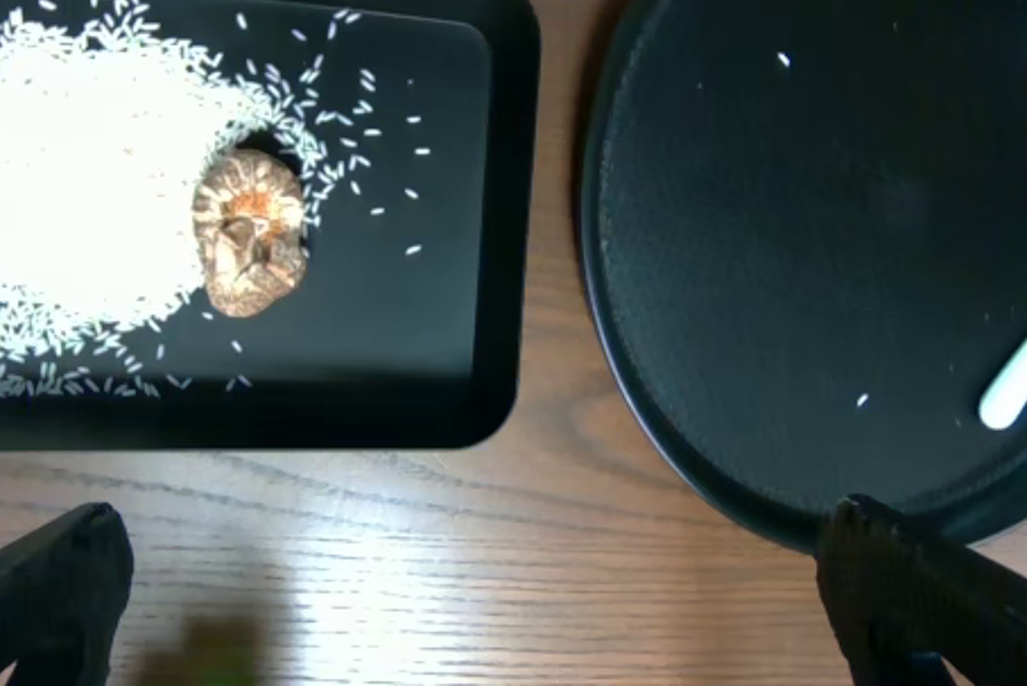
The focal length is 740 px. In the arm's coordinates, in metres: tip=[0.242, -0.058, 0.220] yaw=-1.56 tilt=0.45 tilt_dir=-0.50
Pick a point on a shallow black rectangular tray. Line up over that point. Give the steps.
Shallow black rectangular tray: at (383, 354)
Where the gripper would land: (352, 319)
Error right in the picture ≈ 0.013 m
Error up in the picture ≈ -0.015 m
Picture right, in the arm's axes = (cos(yaw), sin(yaw)) = (cos(-1.56), sin(-1.56)) = (0.011, -1.000)
Picture up, in the arm's axes = (-sin(yaw), cos(yaw)) = (1.000, 0.011)
Move = error right × picture right + error up × picture up = 0.013 × (0.011, -1.000) + (-0.015) × (1.000, 0.011) = (-0.015, -0.013) m
Target = tip + move = (0.242, -0.058) + (-0.015, -0.013) = (0.227, -0.071) m
Distance to move = √((-0.015)² + (-0.013)²) = 0.01985 m
Lined up already (within 0.02 m)? 0.01985 < 0.02, so yes
